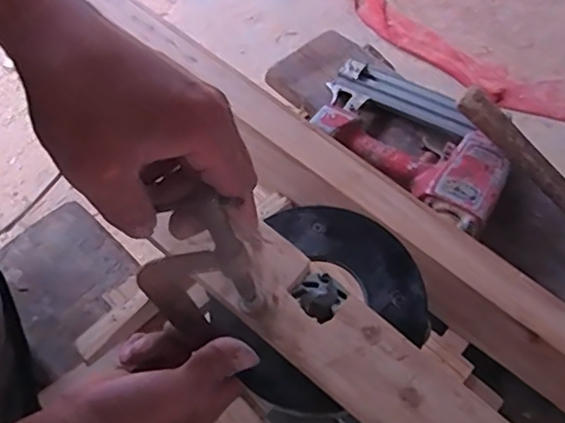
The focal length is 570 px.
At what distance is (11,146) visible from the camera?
1.580m

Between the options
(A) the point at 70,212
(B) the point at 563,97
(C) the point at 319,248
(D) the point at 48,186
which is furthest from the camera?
(B) the point at 563,97

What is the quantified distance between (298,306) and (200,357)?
0.237 ft

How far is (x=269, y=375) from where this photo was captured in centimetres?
39.3

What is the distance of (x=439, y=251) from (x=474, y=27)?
1559 millimetres

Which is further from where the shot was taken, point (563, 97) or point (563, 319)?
point (563, 97)

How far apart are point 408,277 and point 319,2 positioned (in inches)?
64.97

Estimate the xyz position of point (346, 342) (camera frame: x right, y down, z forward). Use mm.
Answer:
(43, 87, 380)

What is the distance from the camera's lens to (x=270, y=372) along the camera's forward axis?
393 millimetres

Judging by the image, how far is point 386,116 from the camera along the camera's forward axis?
0.776m

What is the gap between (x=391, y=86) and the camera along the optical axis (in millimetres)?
765

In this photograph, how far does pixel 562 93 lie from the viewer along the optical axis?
1717 millimetres

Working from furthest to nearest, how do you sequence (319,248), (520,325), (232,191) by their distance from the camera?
(520,325)
(319,248)
(232,191)

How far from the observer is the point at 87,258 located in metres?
0.663

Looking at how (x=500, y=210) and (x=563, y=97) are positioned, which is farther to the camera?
(x=563, y=97)

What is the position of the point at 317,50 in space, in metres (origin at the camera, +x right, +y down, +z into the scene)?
(0.051, -0.237, 0.839)

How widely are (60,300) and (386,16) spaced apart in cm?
156.0

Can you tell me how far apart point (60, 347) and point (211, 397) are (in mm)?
298

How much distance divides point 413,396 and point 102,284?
40.3 cm

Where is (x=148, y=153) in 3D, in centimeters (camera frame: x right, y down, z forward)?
(-6.1, -2.6, 26.4)

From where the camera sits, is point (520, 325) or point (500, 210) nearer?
point (520, 325)

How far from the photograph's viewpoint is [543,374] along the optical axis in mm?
535

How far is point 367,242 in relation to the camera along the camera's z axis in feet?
1.439
